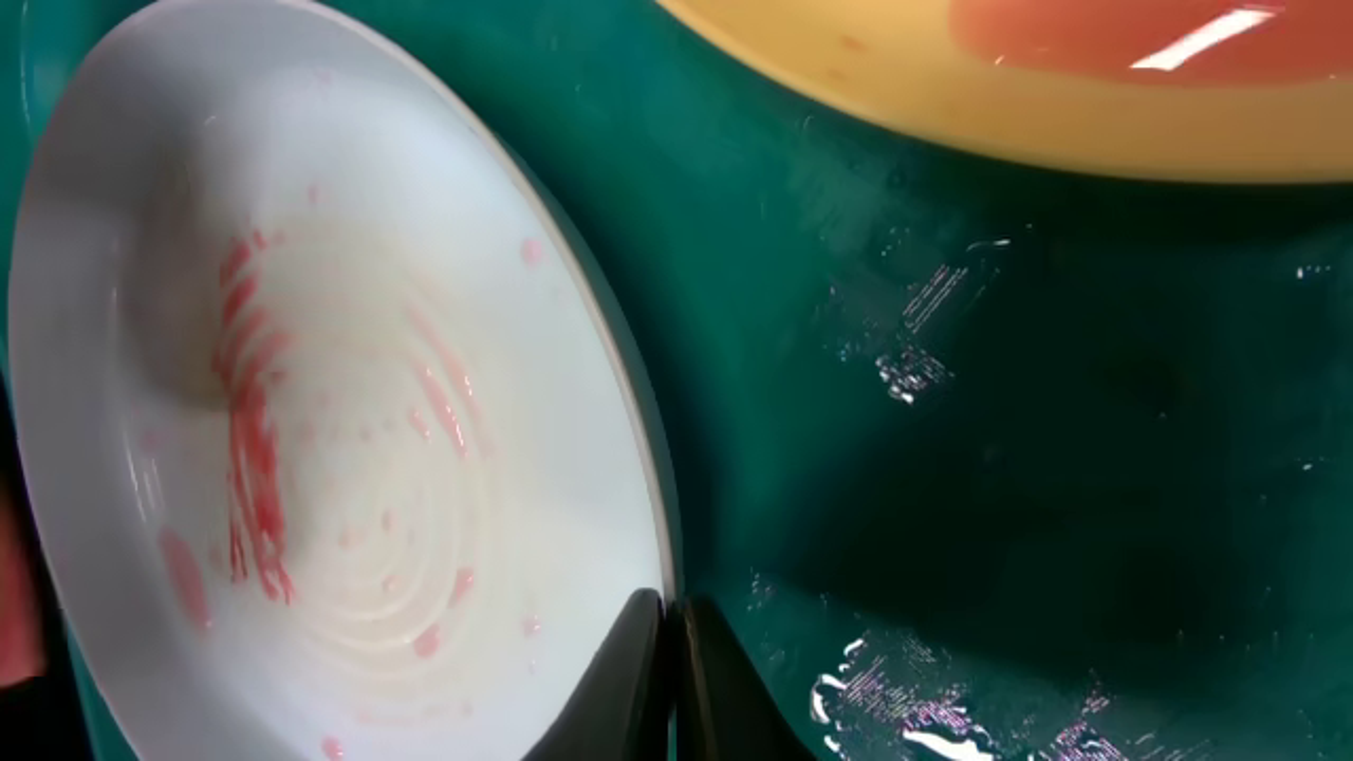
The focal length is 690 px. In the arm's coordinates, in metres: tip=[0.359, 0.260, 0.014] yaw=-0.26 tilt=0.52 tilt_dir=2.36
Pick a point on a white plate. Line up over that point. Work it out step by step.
White plate: at (335, 444)
Spot straight below the gripper: (721, 574)
Gap right in the picture ≈ -0.095 m
Gap up in the picture ≈ 0.008 m
Picture right, in the arm's axes = (cos(yaw), sin(yaw)) = (cos(-0.26), sin(-0.26)) = (0.966, -0.257)
Picture up, in the arm's axes = (-sin(yaw), cos(yaw)) = (0.257, 0.966)
Move = gap right × picture right + gap up × picture up = -0.095 × (0.966, -0.257) + 0.008 × (0.257, 0.966) = (-0.090, 0.032) m
Goal = tip + move = (0.359, 0.260) + (-0.090, 0.032) = (0.269, 0.292) m
Length of the move = √((-0.090)² + 0.032²) = 0.096 m
Lined up before the move (within 0.02 m)? 0.096 ≥ 0.02, so no
